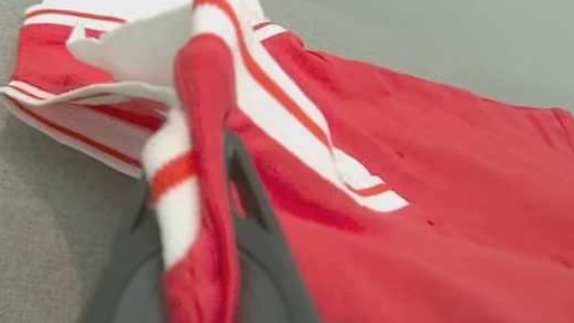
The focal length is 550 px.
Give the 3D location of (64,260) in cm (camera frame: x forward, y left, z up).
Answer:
(18.5, 7.8, -3.6)

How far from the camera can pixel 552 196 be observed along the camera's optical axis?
0.36 meters

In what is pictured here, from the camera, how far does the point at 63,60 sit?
22.7cm

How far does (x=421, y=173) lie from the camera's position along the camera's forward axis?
12.82 inches

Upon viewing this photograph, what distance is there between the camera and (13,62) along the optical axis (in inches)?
8.84

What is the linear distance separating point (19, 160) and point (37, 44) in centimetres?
6.3

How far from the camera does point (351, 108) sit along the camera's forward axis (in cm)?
33.6

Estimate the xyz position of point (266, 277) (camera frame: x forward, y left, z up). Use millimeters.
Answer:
(73, 3, -15)

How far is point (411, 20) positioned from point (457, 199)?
22.94 inches

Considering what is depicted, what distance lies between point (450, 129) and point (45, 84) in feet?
0.85

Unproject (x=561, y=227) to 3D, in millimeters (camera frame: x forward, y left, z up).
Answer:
(348, -156, -37)

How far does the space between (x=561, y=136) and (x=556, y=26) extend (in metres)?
0.58

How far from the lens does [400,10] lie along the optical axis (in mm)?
832

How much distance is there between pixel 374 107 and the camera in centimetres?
35.1

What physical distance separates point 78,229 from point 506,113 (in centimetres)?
33.2

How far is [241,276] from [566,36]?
1028 mm

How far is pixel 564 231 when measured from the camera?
348 mm

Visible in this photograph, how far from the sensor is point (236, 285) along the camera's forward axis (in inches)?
2.84
